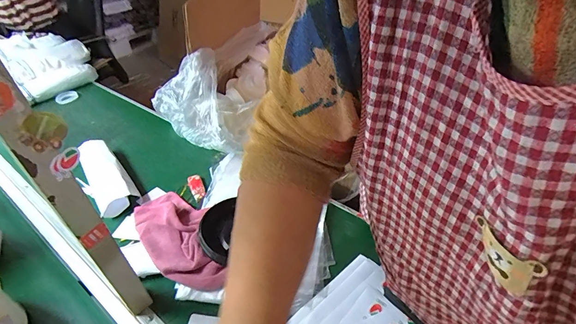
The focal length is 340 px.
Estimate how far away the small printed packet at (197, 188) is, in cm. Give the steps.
Edges: (189, 176), (201, 200)
Real span ≈ 5.4 cm
Apparent span = √((201 − 189)² + (200 − 176)²) = 27 px
Distance = focal length × real span ÷ apparent span = 340 × 5.4 ÷ 27 = 68.0 cm
